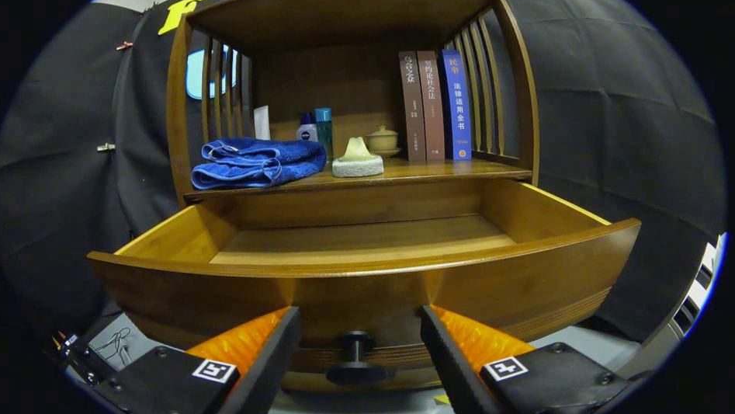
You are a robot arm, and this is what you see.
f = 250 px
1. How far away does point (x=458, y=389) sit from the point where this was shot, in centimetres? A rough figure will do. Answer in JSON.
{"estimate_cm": 7}
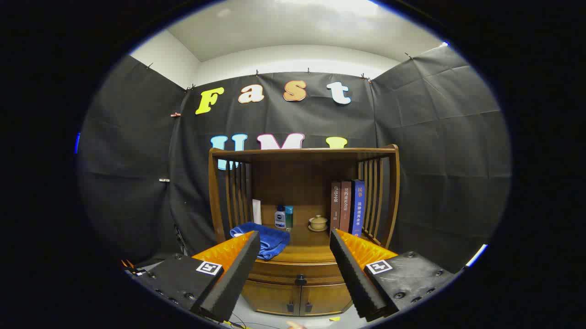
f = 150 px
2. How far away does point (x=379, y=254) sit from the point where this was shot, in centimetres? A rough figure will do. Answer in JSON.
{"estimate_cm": 8}
